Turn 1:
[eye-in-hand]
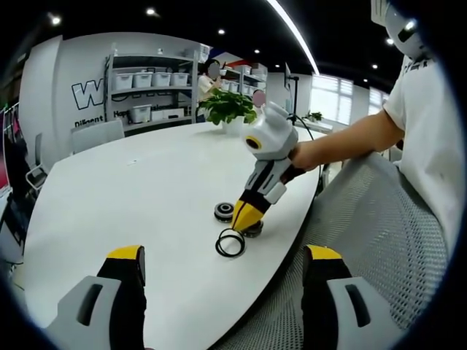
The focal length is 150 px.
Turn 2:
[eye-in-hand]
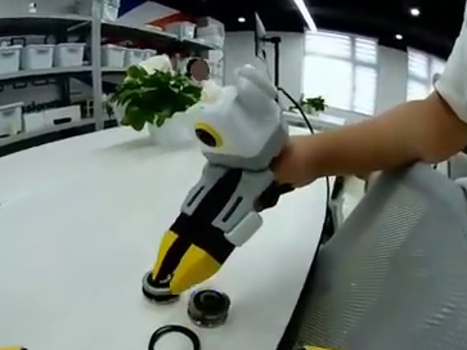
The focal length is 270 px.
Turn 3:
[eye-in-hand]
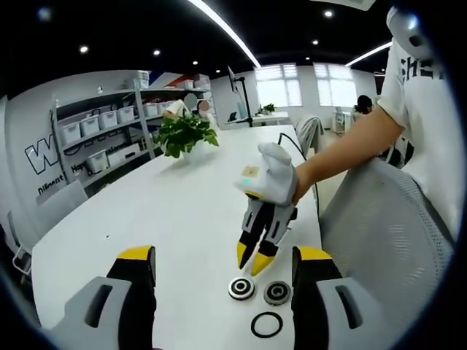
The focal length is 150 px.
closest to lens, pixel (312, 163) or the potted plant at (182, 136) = Pixel (312, 163).
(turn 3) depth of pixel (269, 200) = 20 centimeters.
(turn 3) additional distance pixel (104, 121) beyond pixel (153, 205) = 95 centimeters.
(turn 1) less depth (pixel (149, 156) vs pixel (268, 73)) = Pixel (149, 156).
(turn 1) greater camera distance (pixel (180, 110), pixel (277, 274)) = Pixel (180, 110).
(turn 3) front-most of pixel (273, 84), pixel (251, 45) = Pixel (251, 45).
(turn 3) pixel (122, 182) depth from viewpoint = 83 centimeters.
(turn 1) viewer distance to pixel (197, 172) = 47 centimeters.
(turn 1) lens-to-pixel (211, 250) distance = 22 centimeters.
